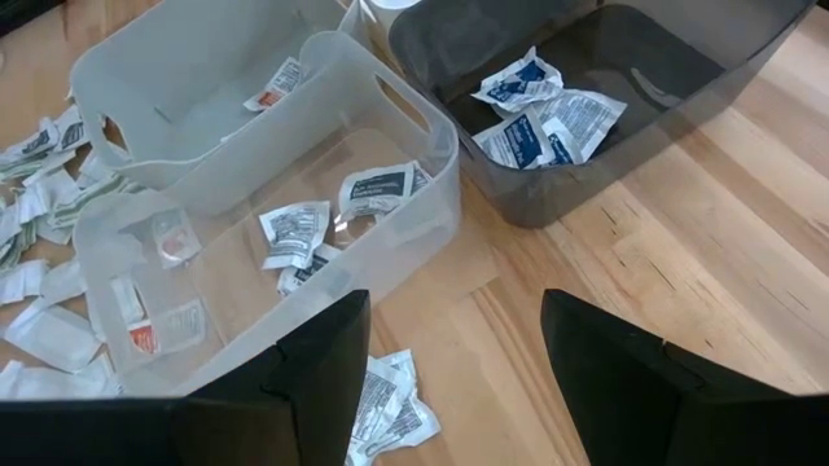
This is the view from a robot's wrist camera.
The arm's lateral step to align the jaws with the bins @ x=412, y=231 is 16 millimeters to the left.
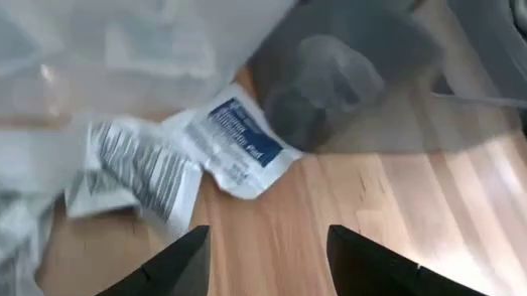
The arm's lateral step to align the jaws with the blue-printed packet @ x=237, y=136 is 14 millimeters to the left.
